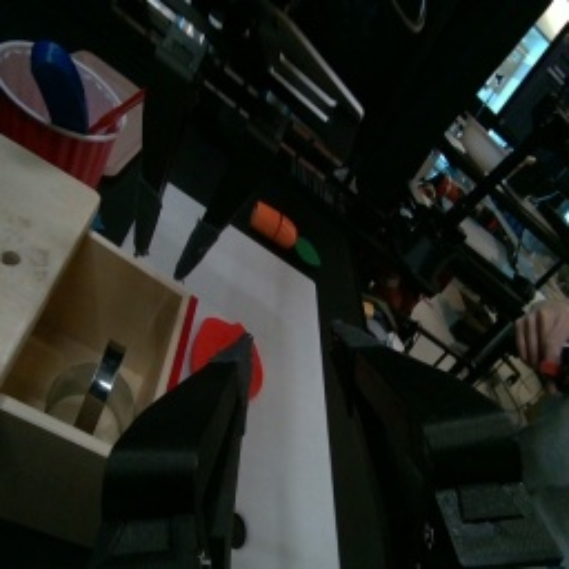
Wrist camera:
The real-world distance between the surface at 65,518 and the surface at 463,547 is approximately 233 mm.
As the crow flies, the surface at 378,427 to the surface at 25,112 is 290 mm.
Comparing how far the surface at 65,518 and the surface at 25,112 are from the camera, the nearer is the surface at 65,518.
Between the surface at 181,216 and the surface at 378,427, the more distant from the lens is the surface at 181,216.
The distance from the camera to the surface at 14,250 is 178 mm.
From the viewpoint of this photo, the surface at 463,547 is 64 mm away.
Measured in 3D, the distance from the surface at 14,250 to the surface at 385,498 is 197 mm.
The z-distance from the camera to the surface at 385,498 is 103 mm.
